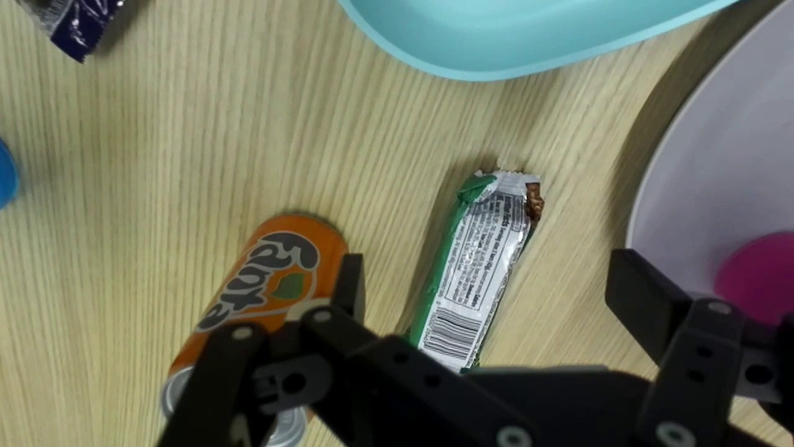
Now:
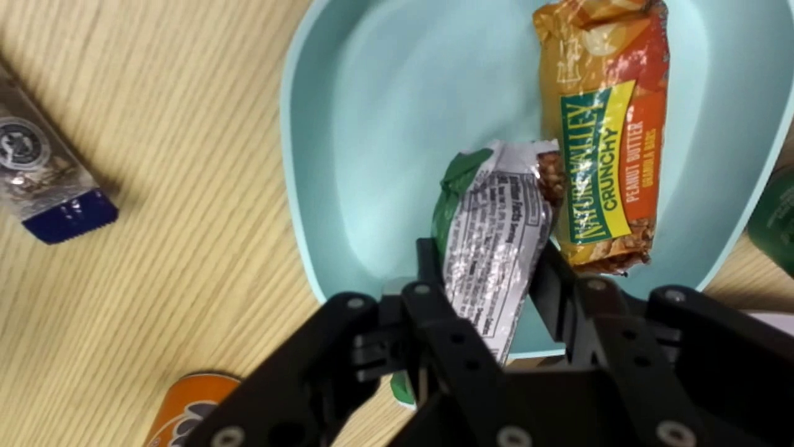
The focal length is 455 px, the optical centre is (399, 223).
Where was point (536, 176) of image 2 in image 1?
moved
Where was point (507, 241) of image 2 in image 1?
moved
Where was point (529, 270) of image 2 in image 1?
moved
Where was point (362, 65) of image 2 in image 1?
out of view
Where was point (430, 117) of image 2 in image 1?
out of view
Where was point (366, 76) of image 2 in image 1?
out of view
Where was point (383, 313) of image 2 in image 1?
on the gripper
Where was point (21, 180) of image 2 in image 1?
out of view
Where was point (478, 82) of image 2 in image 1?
out of view
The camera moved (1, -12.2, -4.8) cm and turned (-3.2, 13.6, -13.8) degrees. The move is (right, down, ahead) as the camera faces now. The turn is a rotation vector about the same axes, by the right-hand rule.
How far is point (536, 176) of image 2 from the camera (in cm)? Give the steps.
Match in image 1: it moved, so can't triangulate
Depth by eye ≈ 15.5 cm
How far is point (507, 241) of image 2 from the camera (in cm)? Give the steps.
Match in image 1: it moved, so can't triangulate
Depth by eye ≈ 15.3 cm
